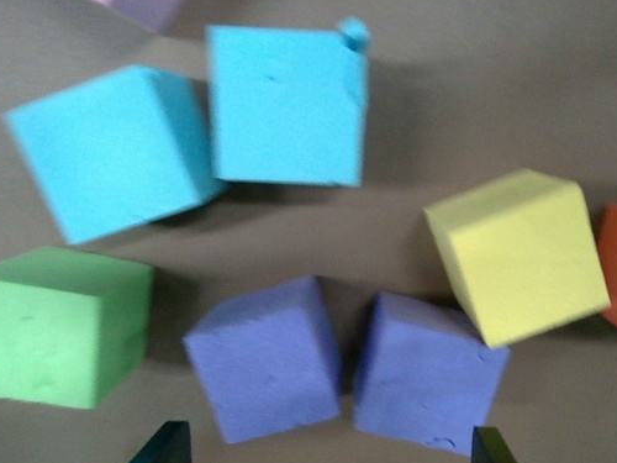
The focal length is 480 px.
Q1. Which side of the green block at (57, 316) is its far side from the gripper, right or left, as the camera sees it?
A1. left

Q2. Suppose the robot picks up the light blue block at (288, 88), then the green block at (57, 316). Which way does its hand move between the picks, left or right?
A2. left

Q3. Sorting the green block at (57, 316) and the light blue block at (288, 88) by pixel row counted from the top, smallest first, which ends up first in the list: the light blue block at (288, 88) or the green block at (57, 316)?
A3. the light blue block

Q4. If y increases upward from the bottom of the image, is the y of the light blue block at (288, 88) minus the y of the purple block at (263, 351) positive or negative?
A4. positive

